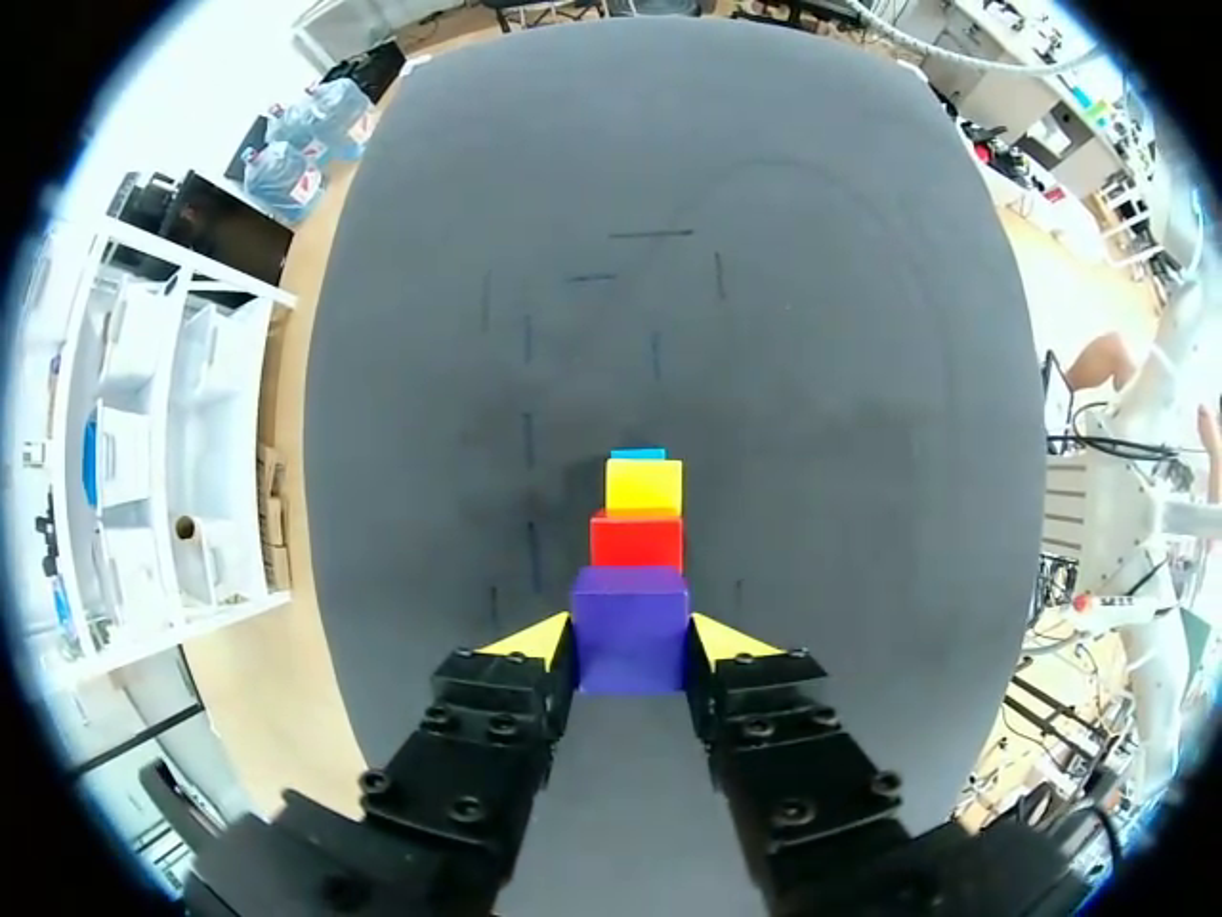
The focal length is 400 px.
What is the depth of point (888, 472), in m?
0.238
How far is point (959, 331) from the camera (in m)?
0.232
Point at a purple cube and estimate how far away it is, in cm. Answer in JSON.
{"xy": [631, 610], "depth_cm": 9.9}
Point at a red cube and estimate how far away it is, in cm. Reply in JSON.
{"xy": [638, 539], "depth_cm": 13.1}
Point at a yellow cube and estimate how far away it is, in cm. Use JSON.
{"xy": [638, 482], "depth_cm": 16.0}
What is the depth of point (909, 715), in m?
0.235
